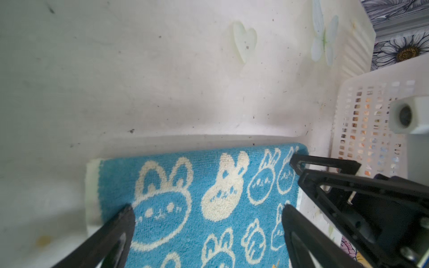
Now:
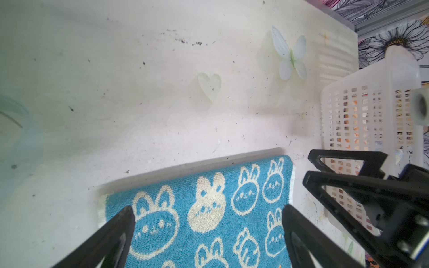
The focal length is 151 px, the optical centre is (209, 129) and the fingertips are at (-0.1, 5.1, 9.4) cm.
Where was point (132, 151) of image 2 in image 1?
[141, 103]
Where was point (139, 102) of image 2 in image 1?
[157, 34]
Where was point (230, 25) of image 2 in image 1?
out of view
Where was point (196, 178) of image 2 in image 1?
[220, 154]
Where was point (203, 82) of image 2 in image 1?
[238, 34]
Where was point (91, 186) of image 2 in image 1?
[76, 142]
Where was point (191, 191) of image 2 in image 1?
[212, 170]
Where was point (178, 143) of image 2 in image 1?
[200, 107]
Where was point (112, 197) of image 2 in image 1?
[108, 163]
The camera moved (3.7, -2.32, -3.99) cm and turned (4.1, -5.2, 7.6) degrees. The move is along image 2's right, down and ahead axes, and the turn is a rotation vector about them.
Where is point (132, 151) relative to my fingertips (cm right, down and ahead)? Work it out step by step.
In image 1: (141, 103)
Lens distortion: small, but non-square pixels can throw off triangulation
Estimated depth ≈ 14.5 cm
Right of the camera = (x - centre x) × depth / focal length = (132 - 209) × 14.5 / 151 = -7.4 cm
Down from the camera = (y - centre y) × depth / focal length = (151 - 129) × 14.5 / 151 = 2.1 cm
Offset = (right, down, depth) - fingertips = (-7.4, 2.1, 14.5) - (-0.1, 5.1, 9.4) = (-7.3, -3.0, 5.1) cm
Between the fingers? no
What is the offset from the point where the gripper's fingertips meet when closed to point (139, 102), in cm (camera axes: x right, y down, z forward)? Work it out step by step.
In image 1: (157, 34)
Lens distortion: small
With the camera's turn undone = (157, 34) rotated by (-4.1, 5.2, -7.6) degrees = (163, 57)
Shift in y = 57 - 102 = -45 px
Pixels from centre = 57 - 129 = -72 px
Depth = (focal length × move down - pixels from centre × move ahead) / shift = (151 × (-2.32) - (-72) × (-3.99)) / (-45) = (-350.32 - 287.28) / (-45) = -637.6 / (-45) = 14.2 cm
Right of the camera ≈ -6.6 cm
Down from the camera ≈ -2.3 cm
Offset = (right, down, depth) - fingertips = (-6.6, -2.3, 14.2) - (-0.1, 5.1, 9.4) = (-6.5, -7.4, 4.8) cm
Between the fingers? no
